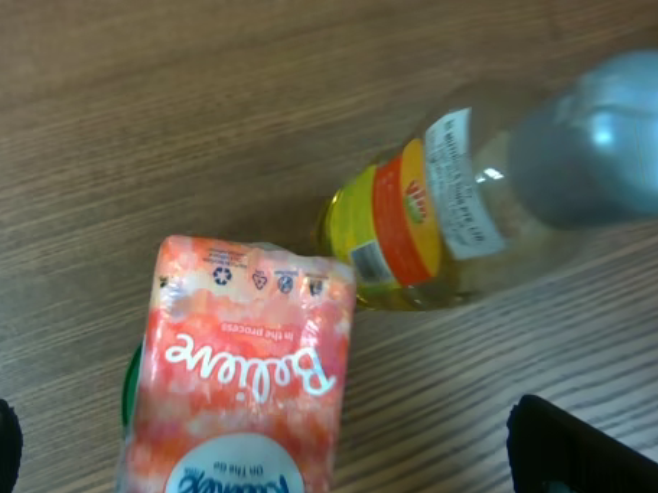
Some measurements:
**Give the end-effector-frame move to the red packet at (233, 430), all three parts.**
left by 0.3in, down by 0.7in, forward by 0.7in

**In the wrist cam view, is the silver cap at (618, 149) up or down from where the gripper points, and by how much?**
up by 2.1in

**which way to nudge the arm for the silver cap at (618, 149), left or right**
right

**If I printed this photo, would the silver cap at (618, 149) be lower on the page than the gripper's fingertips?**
no

